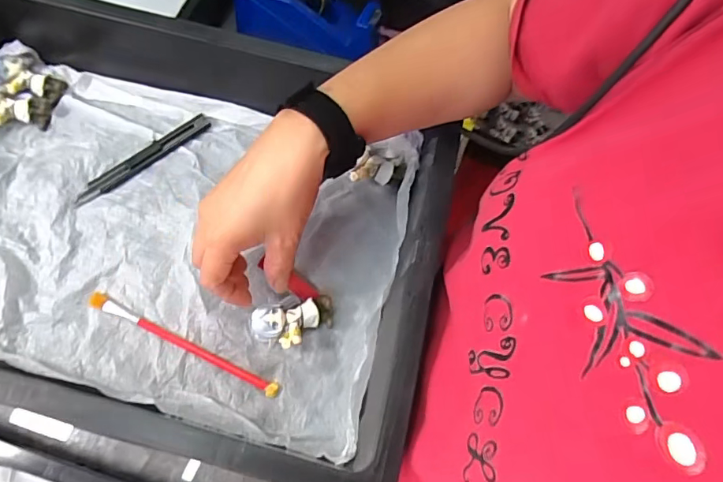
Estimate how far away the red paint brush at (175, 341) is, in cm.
37.4
